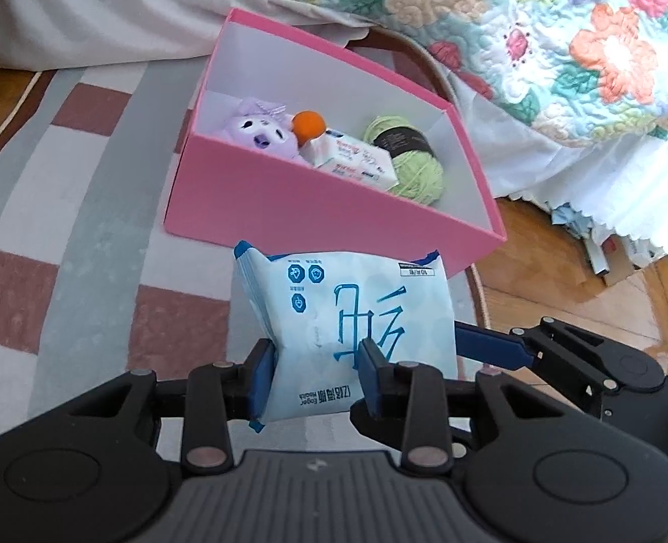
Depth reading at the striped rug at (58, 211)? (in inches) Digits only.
9.2

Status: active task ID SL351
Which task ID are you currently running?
The active task ID is SL351.

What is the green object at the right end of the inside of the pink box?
A ball of yarn

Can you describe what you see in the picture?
A black gripper holds a light blue and white plastic packet in front of a pink box of small items, on a patterned rug beside a floral quilt.

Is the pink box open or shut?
The pink box is open.

